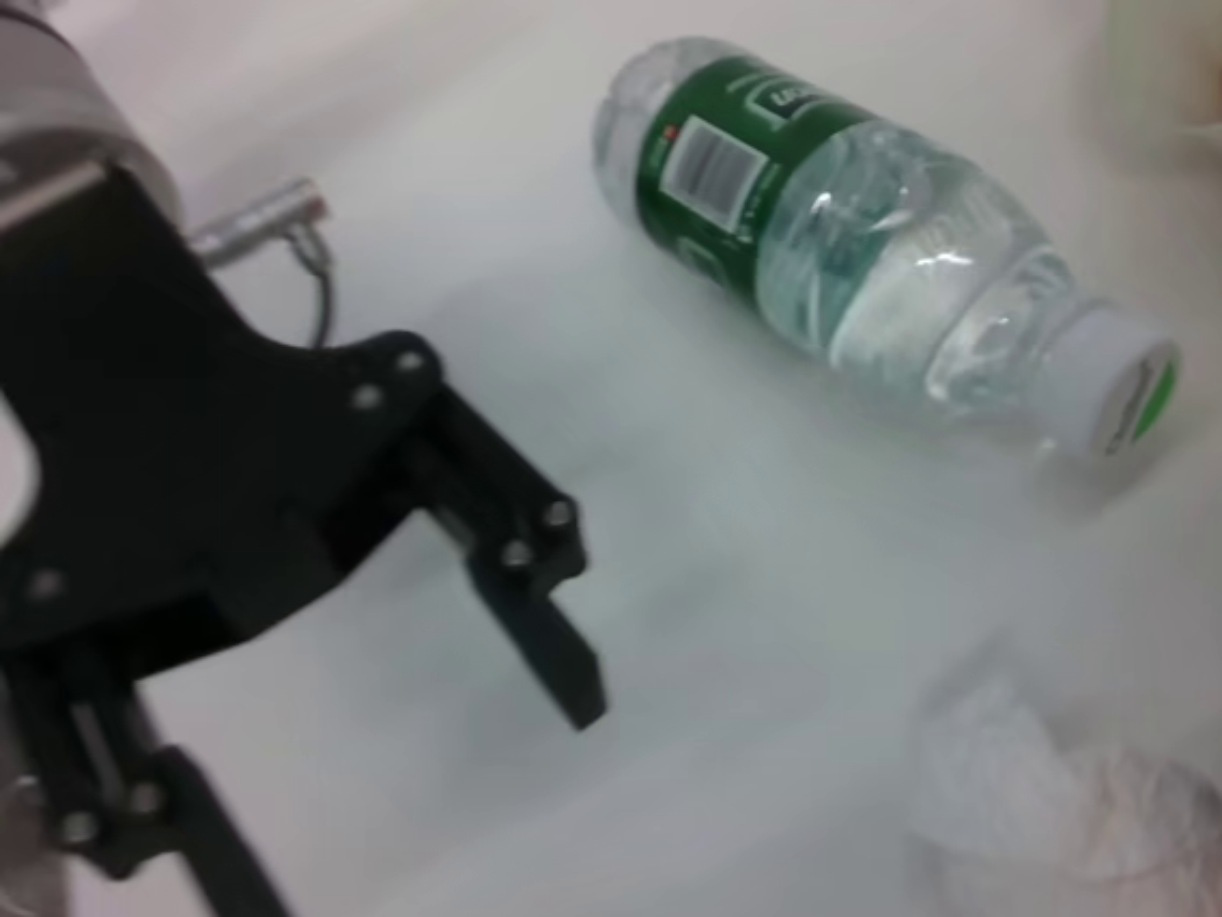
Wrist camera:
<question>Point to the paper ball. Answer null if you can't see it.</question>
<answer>(1076, 872)</answer>
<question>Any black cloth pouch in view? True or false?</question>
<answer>False.</answer>
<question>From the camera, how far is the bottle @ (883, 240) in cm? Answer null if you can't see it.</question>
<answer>Approximately 30.6cm.</answer>
